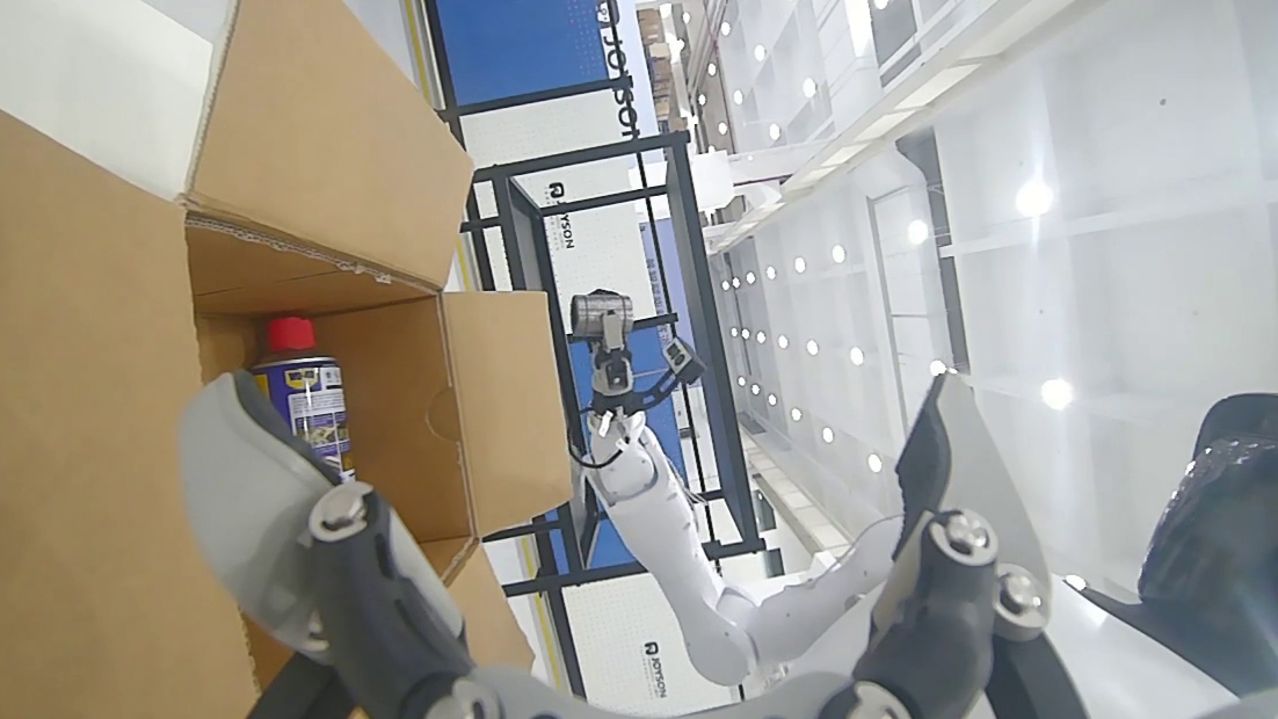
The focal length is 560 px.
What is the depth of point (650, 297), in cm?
339.6
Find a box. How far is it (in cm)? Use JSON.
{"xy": [103, 663], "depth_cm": 12.8}
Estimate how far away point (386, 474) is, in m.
0.491
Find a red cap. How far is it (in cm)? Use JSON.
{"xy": [283, 332], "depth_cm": 43.3}
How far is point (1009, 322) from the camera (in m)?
4.218
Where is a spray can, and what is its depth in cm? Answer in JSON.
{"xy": [299, 379], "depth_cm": 42.6}
